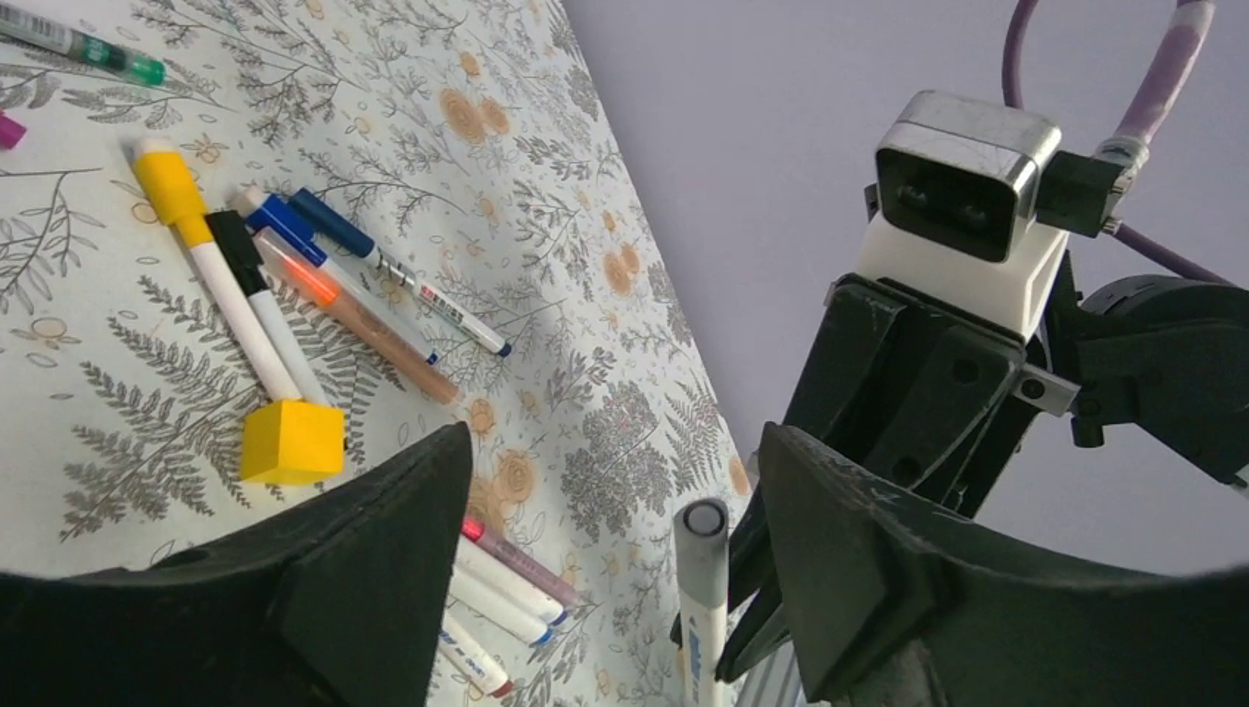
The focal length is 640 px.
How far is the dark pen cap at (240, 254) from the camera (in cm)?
23.7
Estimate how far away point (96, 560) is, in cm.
18.6
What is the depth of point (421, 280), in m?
0.327
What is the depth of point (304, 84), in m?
0.312
